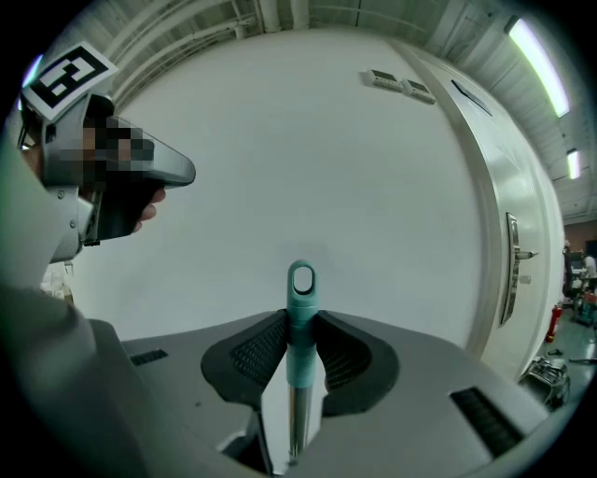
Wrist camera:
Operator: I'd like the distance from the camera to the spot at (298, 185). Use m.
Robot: Roughly 0.210 m from the viewpoint.
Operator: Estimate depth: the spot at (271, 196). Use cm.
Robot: Around 21.1 cm.
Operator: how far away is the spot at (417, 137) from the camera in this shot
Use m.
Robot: Roughly 0.206 m.
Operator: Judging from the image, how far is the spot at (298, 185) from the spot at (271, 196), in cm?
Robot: Approximately 4.4 cm.
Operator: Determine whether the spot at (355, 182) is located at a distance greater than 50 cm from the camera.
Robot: Nope
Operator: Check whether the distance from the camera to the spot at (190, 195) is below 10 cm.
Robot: Nope
